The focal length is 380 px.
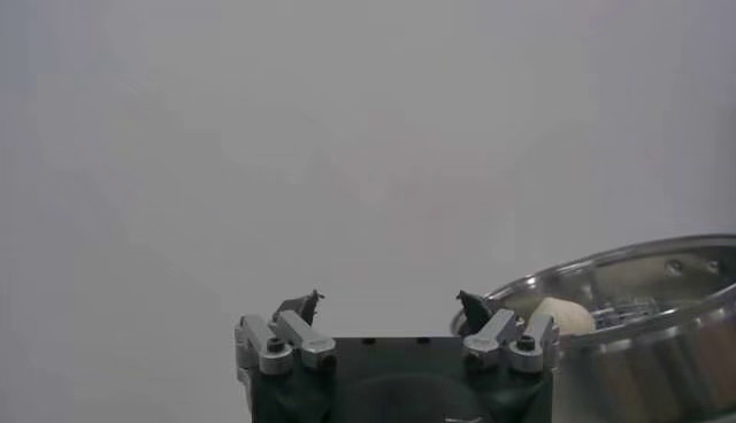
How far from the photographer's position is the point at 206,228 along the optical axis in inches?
25.08

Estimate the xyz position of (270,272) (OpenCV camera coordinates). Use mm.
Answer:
(-168, 102, 642)

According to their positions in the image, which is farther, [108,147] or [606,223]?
[606,223]

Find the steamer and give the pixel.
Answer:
(644, 287)

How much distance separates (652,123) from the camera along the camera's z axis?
0.746 meters

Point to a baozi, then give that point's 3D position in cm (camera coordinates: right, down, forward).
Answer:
(564, 316), at (22.6, 12.0, 43.7)

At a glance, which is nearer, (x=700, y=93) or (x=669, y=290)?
(x=669, y=290)

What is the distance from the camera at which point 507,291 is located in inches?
19.98

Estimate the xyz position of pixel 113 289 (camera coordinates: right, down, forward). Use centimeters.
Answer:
(-42.2, 12.5, 61.6)

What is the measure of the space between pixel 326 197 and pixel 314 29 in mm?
306

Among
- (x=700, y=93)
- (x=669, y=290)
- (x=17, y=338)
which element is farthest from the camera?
(x=700, y=93)

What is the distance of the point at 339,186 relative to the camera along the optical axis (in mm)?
665

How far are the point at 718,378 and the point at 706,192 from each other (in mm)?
688

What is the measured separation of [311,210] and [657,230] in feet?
2.165

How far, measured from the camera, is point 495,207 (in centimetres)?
69.1

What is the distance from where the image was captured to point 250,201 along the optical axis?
25.48 inches

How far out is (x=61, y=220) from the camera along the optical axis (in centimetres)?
61.4

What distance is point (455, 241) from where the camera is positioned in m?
0.677

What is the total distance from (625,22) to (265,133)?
2.464ft
